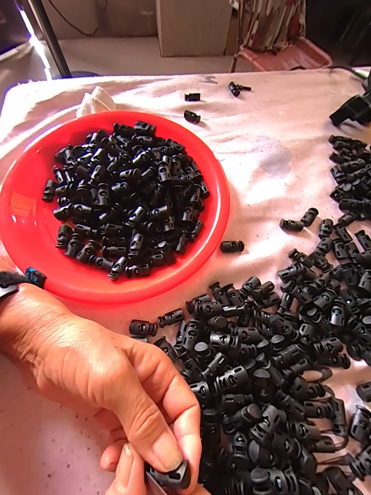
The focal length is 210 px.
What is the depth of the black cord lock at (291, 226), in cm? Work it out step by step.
Opposite edges: (279, 223), (304, 227)
Actual size ≈ 3.3 cm
Size in the image = √((304 - 279)² + (227 - 223)²) = 25 px
Depth = focal length × actual size / size in the image = 210 × 3.3 / 25 = 27.7 cm
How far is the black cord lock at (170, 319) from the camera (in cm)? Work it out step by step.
Opposite edges: (157, 323), (184, 313)
Actual size ≈ 2.9 cm
Size in the image = √((184 - 157)² + (323 - 313)²) = 29 px
Depth = focal length × actual size / size in the image = 210 × 2.9 / 29 = 21.0 cm
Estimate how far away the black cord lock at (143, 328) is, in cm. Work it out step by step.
Opposite edges: (128, 327), (156, 331)
Actual size ≈ 2.9 cm
Size in the image = √((156 - 128)² + (331 - 327)²) = 28 px
Depth = focal length × actual size / size in the image = 210 × 2.9 / 28 = 21.8 cm
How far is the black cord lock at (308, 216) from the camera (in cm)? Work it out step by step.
Opposite edges: (316, 208), (304, 226)
Actual size ≈ 2.9 cm
Size in the image = √((316 - 304)² + (226 - 208)²) = 22 px
Depth = focal length × actual size / size in the image = 210 × 2.9 / 22 = 27.7 cm
